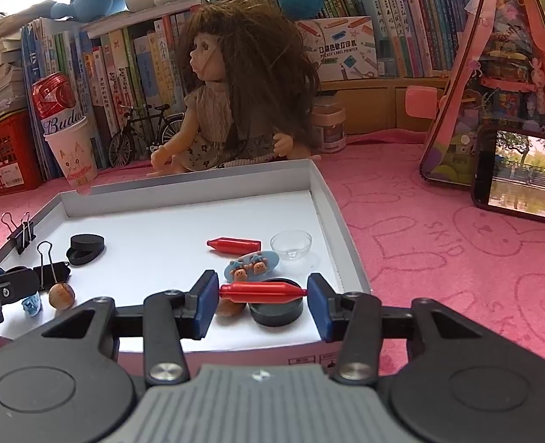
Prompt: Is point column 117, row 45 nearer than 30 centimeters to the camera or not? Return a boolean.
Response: False

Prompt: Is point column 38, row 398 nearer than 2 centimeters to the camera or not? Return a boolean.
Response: False

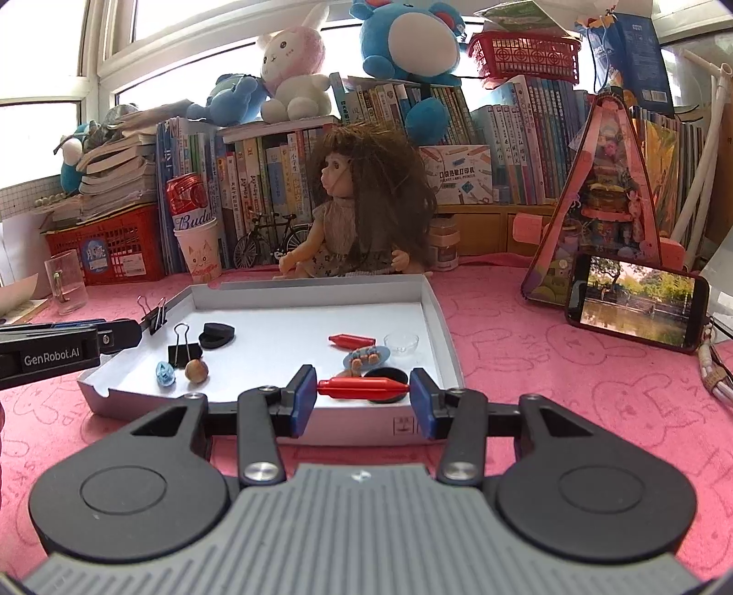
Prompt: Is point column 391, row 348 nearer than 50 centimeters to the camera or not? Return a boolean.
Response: True

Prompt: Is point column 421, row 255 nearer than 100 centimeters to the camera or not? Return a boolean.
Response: True

